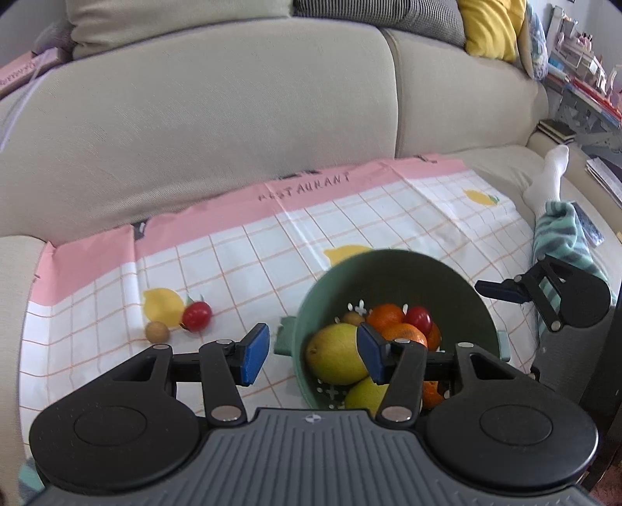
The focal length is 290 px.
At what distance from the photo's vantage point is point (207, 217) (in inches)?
15.73

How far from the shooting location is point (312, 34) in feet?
1.351

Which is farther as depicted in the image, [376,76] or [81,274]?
[376,76]

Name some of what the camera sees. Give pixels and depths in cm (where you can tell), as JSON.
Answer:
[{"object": "checked picnic cloth", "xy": [350, 217], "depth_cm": 42.3}, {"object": "green colander", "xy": [459, 288], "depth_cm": 27.2}, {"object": "small brown round fruit", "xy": [157, 332], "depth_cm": 26.7}, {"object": "red cherry tomato", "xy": [197, 315], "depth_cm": 28.4}, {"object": "yellow pillow", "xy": [491, 27]}, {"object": "sofa seat", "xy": [494, 171], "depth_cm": 58.8}]

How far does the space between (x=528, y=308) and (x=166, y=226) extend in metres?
0.551

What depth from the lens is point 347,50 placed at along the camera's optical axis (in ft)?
1.463

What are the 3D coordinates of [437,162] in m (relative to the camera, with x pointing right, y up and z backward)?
(0.269, 0.212, -0.562)

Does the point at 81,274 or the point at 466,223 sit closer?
the point at 81,274

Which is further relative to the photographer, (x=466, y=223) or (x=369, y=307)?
(x=466, y=223)

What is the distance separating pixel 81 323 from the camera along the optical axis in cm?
28.1

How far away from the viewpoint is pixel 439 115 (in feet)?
1.942

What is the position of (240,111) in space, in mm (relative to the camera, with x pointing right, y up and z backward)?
(-117, 240, -416)

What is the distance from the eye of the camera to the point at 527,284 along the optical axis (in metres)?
0.177

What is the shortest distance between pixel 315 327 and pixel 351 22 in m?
0.588

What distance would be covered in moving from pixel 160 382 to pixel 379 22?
0.709 m

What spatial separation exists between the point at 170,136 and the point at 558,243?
0.647m

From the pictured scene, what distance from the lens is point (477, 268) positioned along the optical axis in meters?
0.366

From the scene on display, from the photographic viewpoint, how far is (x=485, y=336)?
9.70 inches
